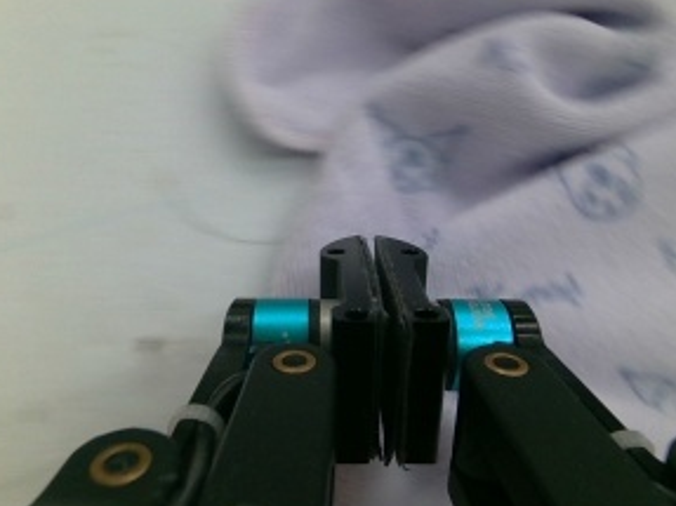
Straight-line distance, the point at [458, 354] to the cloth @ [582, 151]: 96 mm.
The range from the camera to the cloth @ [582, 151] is 147 mm.
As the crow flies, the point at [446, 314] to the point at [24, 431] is 90 mm.
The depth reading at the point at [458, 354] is 78 mm.
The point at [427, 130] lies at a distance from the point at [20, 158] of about 115 mm.
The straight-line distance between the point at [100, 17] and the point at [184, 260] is 111 mm.
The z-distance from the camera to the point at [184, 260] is 131 mm.
